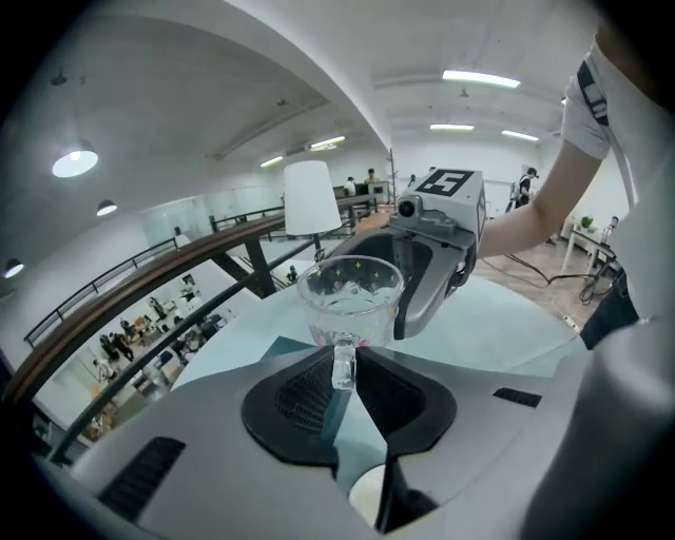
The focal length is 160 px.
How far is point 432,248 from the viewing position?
12.9 cm

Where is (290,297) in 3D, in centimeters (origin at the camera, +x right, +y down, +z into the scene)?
(-17.1, 9.4, 51.0)

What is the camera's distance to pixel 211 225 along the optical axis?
474.4 centimetres

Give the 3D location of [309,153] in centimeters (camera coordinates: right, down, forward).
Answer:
(-123.9, -440.3, 522.1)

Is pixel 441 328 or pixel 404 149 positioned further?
pixel 404 149

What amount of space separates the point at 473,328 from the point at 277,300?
0.56m

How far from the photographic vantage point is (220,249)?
20.14 inches

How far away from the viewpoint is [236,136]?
325.5 cm

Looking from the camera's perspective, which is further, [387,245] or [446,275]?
[387,245]

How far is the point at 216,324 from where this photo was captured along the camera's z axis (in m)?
3.44

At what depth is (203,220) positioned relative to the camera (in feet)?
14.65

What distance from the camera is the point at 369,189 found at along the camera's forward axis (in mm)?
3012

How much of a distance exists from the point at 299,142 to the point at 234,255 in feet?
15.08

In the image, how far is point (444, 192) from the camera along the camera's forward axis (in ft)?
0.44

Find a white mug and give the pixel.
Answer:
[369, 498]

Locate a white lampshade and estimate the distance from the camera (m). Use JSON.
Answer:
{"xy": [311, 198], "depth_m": 0.363}

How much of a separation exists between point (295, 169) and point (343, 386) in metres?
0.41

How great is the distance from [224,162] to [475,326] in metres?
7.39
